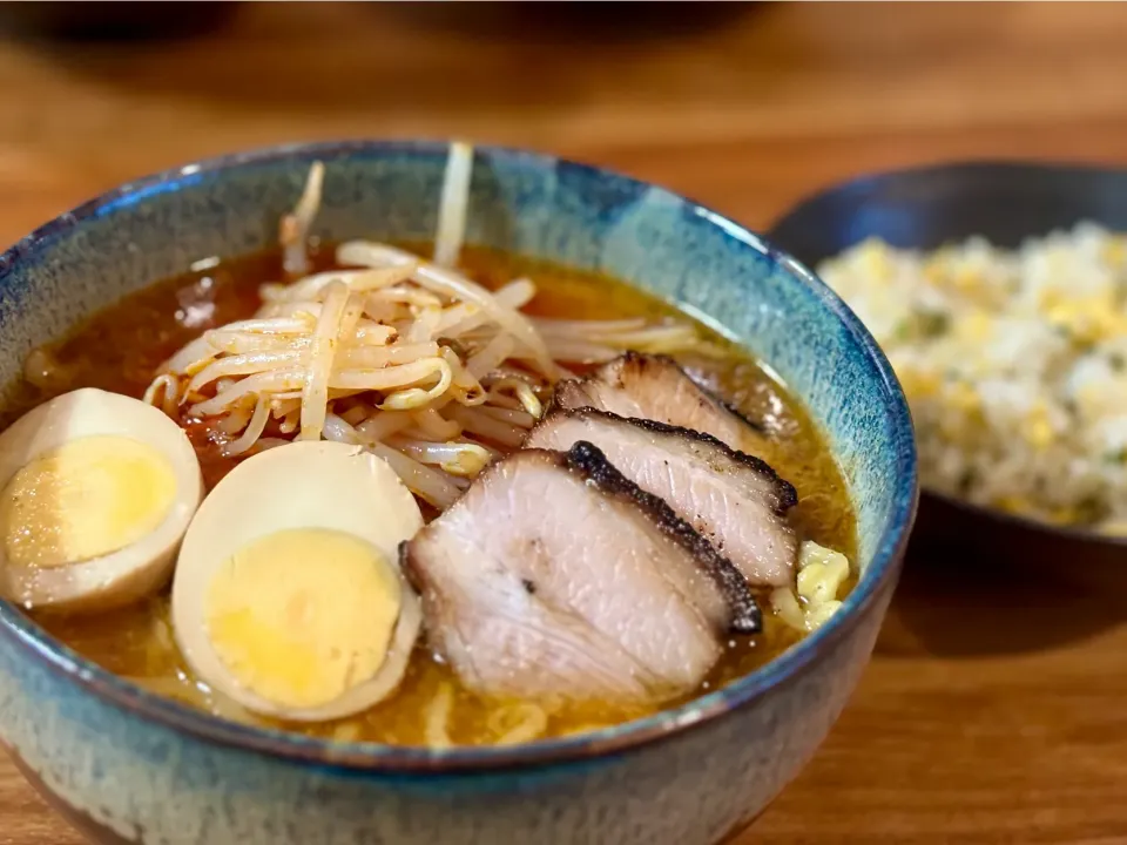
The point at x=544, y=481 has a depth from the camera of 31.2 centimetres.
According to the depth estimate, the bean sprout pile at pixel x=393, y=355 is 34.8 centimetres from the camera.
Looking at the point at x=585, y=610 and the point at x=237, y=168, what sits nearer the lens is the point at x=585, y=610.
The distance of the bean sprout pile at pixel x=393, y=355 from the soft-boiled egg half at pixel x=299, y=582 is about 6.3 centimetres.
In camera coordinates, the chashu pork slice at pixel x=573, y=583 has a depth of 30.7 centimetres.
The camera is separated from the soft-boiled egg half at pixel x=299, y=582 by 30.2 centimetres.
